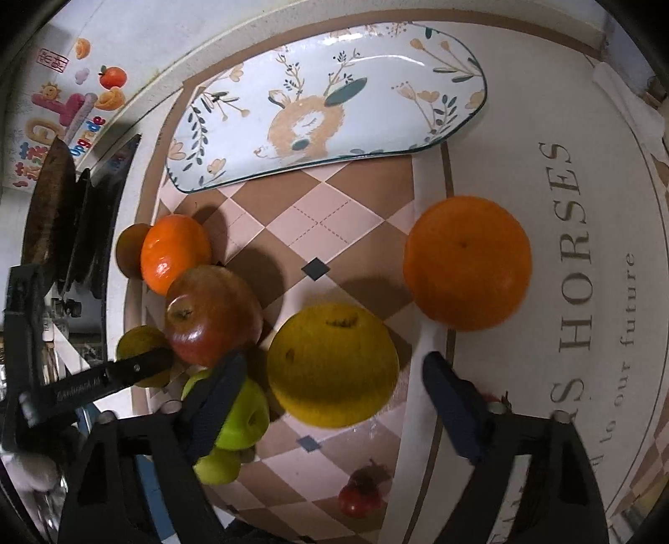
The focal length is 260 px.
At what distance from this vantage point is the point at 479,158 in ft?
0.437

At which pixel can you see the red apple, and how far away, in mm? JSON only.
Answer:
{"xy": [213, 314], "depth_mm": 129}

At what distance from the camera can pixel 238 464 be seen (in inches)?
6.06

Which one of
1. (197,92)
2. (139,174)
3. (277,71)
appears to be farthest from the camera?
(139,174)

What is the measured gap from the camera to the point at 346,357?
10.0 cm

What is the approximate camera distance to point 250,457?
0.170 m

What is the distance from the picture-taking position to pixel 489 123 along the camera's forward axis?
0.428 feet

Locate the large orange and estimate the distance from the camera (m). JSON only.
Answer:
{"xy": [466, 264], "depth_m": 0.090}

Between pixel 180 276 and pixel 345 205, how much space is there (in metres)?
0.113

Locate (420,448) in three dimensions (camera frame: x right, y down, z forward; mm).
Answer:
(54, 102, 132)

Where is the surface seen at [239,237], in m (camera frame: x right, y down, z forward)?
(-0.072, -0.036, 0.186)

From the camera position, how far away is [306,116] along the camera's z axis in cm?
16.8

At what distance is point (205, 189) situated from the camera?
0.168 metres

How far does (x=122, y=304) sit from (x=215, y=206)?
0.198m

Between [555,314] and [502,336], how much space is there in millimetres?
39

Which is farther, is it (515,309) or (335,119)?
(335,119)

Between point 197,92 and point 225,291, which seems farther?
point 197,92

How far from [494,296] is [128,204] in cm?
40.8

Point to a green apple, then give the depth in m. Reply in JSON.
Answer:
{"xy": [247, 419], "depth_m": 0.131}

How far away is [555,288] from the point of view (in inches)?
4.47
